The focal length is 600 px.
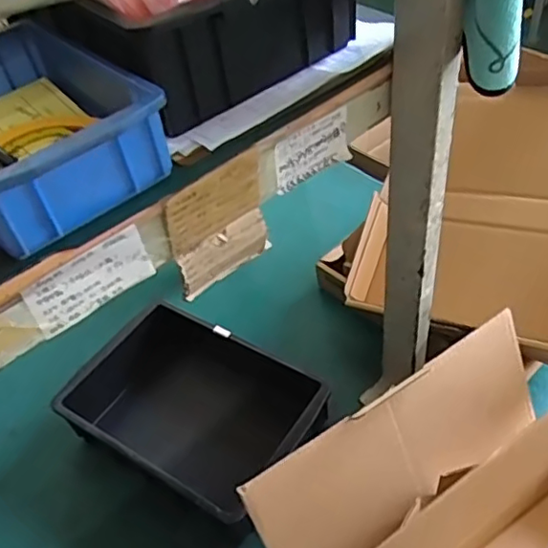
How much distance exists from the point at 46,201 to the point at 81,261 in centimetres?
4.5

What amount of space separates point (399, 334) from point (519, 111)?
1.186ft

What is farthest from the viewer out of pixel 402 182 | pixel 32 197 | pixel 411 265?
pixel 411 265

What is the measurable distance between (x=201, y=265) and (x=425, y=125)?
0.732 ft

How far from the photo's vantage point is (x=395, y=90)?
1.652 feet

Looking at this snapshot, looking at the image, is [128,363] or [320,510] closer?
[320,510]

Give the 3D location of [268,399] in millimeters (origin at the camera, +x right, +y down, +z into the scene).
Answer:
(-7, 175, 833)

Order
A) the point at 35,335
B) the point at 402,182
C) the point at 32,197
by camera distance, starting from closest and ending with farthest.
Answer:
the point at 32,197, the point at 35,335, the point at 402,182

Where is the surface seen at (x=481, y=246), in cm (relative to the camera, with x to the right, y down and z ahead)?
(26.8, -3.6, 76.5)

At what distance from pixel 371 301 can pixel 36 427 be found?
47.1cm

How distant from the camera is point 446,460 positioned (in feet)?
1.983

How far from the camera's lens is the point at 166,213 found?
1.355ft

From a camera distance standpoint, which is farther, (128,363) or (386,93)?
(128,363)

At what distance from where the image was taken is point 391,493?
0.589m

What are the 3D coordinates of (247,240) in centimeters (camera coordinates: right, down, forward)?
(-2.1, -2.7, 48.2)

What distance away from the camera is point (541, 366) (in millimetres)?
734

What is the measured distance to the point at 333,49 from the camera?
0.491 metres

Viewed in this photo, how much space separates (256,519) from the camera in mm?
528

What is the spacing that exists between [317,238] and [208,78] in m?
0.614

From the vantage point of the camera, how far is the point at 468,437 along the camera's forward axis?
611 millimetres

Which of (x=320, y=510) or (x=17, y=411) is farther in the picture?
(x=17, y=411)

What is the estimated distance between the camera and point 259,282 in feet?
3.181

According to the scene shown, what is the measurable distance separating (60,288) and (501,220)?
22.97 inches
